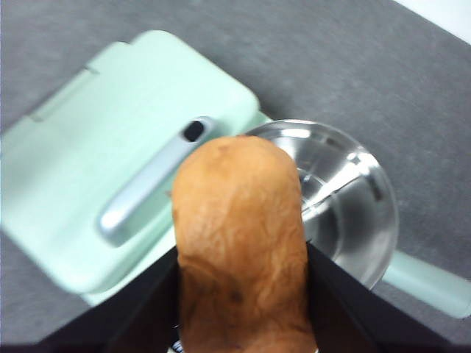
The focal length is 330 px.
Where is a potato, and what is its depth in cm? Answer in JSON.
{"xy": [241, 243], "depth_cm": 9.0}
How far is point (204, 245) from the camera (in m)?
0.092
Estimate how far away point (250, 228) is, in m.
0.091
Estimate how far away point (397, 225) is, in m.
0.251
